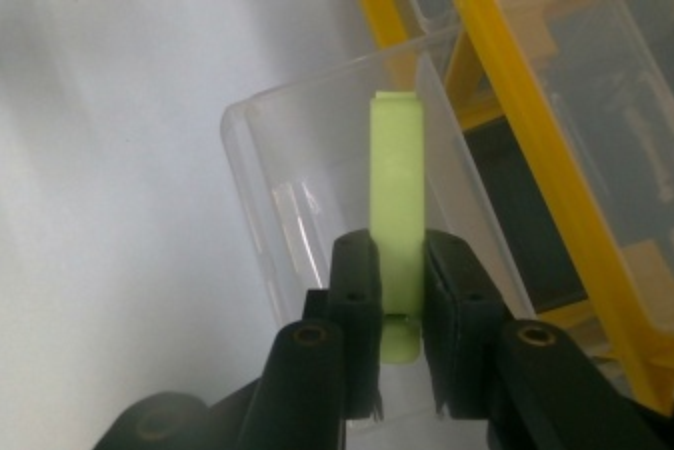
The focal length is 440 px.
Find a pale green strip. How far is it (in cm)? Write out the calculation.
Position in the image: (397, 215)
Edges: (397, 93), (397, 363)
Apparent span = 363 - 93 = 270 px
Actual span ~ 5.6 cm
Distance = focal length * actual span / apparent span = 440 * 5.6 / 270 = 9.1 cm
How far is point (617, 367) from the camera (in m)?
0.119
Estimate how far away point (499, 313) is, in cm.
7.2
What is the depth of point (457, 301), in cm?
7.2
